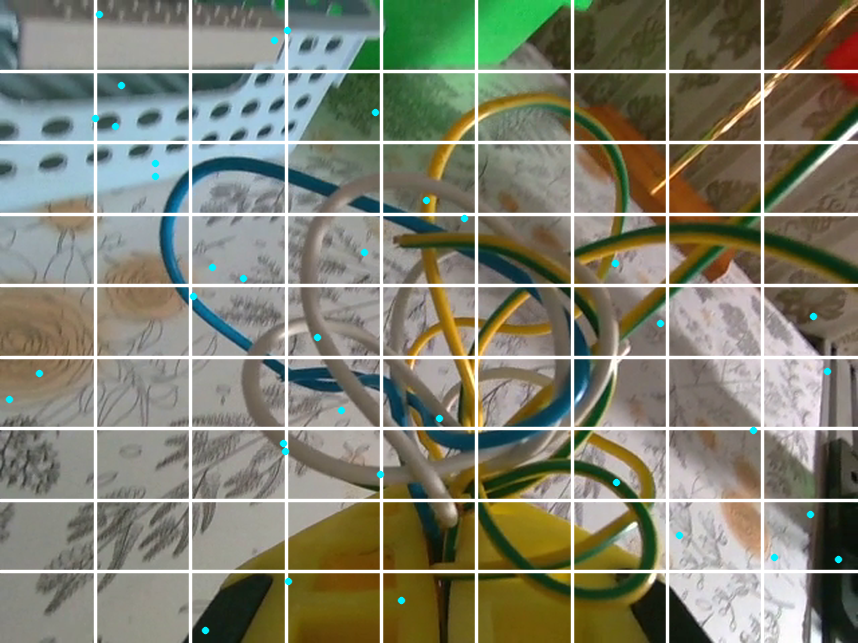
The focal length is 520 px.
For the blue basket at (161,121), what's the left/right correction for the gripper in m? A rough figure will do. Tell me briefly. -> 0.10 m to the left, roughly.
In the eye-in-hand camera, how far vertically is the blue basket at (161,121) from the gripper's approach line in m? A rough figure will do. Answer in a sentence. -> You need 0.06 m up.
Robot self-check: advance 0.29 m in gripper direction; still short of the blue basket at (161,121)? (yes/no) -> no
